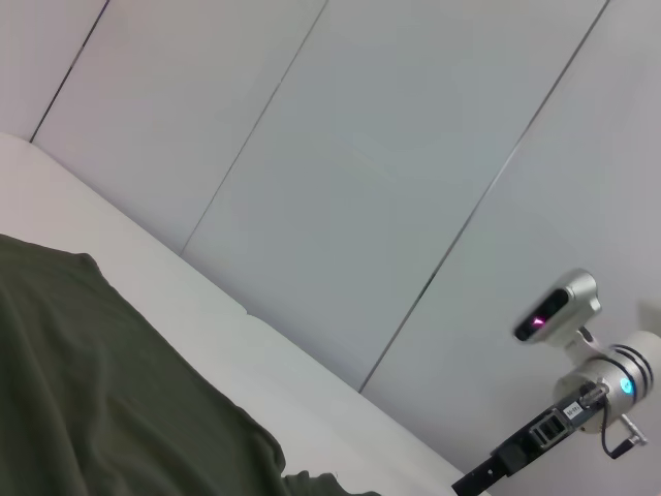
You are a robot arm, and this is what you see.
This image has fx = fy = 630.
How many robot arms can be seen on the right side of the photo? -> There is one robot arm.
Looking at this photo, what's the depth of pixel (600, 272), in centimetres? No need to be exact. Leave out the unit. -> 82
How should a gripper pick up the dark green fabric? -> Pinch a raised fold of the fabric and lift it slowly so that it doesn't slip or snag.
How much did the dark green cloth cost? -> Can't tell from the photo.
Which is farther from the spot the photo was taken from, pixel (44, 24) or pixel (616, 113)? -> pixel (44, 24)
Is it the case that pixel (161, 28) lies farther from the camera than the pale panelled wall at (362, 155)? -> Yep.
What is the depth value of pixel (24, 261), in centimetres? No need to be exact. Leave out the unit. -> 63
